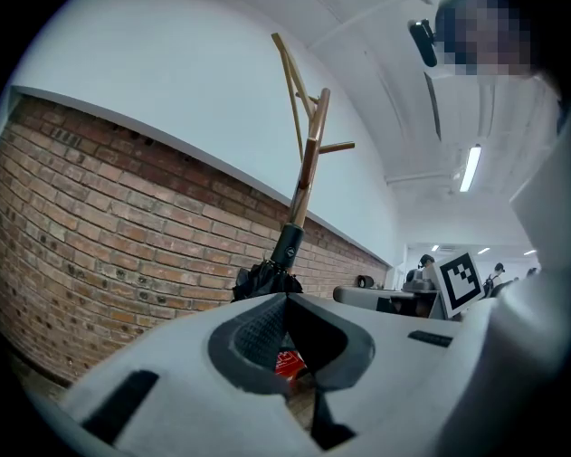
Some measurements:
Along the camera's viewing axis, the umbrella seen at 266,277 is 156 mm out.
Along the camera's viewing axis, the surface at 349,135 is 1116 mm out.
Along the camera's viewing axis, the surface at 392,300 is 123 mm out.
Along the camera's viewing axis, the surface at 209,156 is 417 mm out.
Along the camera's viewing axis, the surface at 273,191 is 601 mm out.
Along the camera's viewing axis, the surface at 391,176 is 1985 mm out.
